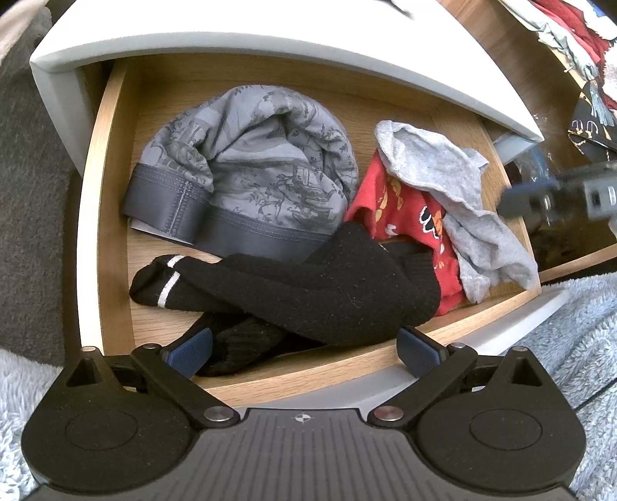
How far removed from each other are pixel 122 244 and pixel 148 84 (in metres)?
0.157

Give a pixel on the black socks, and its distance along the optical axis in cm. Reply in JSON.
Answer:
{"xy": [309, 285], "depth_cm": 16.7}

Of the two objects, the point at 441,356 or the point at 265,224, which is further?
the point at 265,224

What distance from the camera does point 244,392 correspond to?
0.404ft

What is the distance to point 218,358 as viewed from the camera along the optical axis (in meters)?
0.143

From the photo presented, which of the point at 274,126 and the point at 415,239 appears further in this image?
the point at 415,239

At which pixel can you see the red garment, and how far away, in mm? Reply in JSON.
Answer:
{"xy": [401, 216], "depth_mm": 214}

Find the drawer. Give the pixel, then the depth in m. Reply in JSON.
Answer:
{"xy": [101, 216], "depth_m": 0.124}

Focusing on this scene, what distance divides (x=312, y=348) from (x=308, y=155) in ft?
0.386

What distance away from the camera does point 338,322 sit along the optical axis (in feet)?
0.506

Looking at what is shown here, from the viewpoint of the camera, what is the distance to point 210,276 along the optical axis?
16.2cm

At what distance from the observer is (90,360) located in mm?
79

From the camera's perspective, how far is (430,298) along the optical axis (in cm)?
17.8

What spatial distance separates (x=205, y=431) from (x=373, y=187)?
0.174m

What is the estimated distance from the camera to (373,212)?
0.192m

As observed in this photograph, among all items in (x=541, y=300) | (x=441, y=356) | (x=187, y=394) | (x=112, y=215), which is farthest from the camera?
(x=541, y=300)

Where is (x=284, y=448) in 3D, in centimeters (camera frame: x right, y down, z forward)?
(-0.4, 3.6, 5.4)

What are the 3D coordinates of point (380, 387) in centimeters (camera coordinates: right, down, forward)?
(3.4, 5.2, 12.6)

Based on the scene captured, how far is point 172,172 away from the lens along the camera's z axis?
153mm
